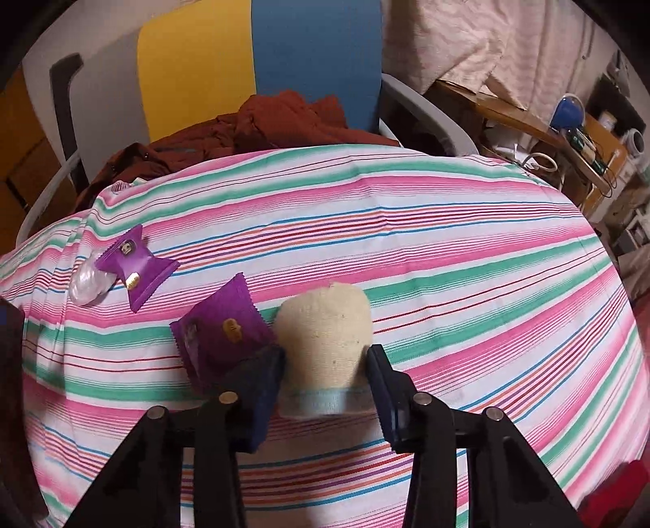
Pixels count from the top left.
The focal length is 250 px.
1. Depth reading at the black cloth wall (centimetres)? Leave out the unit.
no black cloth wall visible
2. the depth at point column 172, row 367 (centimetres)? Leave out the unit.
14.5
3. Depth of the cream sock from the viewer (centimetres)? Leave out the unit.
11.9
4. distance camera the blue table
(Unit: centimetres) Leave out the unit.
not visible
